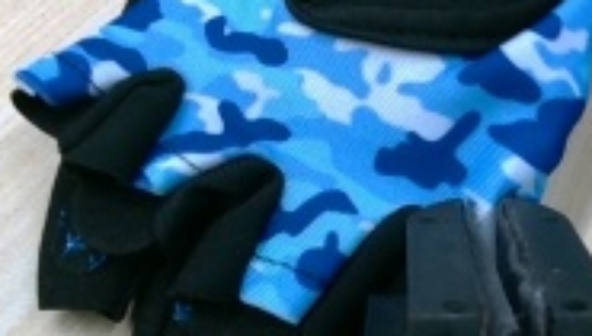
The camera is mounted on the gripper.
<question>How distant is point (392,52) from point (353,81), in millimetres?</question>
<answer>Just about 9 mm.</answer>
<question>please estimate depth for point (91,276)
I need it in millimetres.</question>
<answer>124 mm.</answer>
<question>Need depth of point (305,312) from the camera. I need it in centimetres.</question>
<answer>It's about 9.7 cm away.</answer>
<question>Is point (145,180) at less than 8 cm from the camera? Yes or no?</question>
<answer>No</answer>
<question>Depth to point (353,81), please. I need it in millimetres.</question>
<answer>It's roughly 128 mm from the lens.</answer>
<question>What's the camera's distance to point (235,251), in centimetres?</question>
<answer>Around 11.2 cm.</answer>
